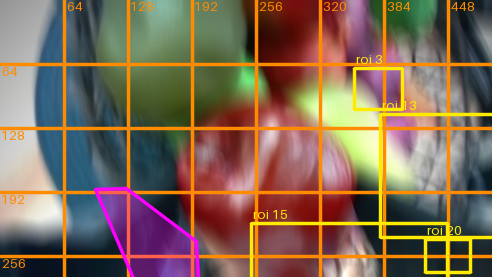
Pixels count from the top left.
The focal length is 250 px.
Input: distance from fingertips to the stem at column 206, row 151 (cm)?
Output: 3.3
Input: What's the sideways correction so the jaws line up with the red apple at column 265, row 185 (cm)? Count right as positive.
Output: -0.4
